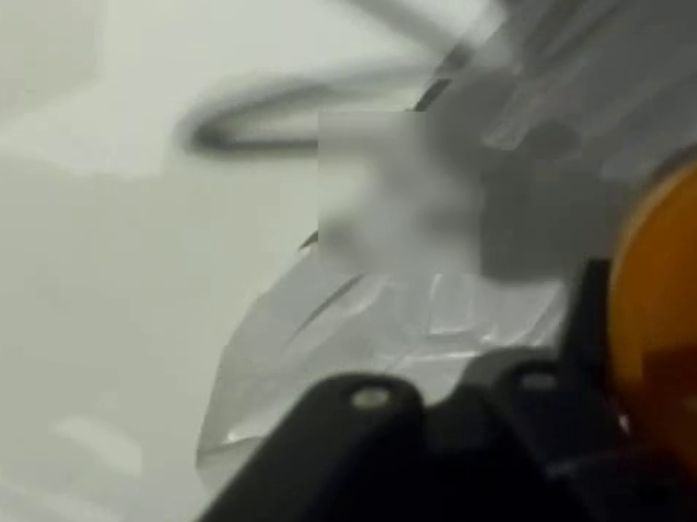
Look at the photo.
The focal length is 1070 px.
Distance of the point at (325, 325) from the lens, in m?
approx. 0.264m
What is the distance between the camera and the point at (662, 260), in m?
approx. 0.130m
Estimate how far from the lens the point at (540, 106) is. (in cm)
approx. 24.3cm
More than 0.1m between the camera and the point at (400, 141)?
yes
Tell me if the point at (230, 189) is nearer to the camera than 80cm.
yes
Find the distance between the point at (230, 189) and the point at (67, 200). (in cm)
approx. 4.5cm
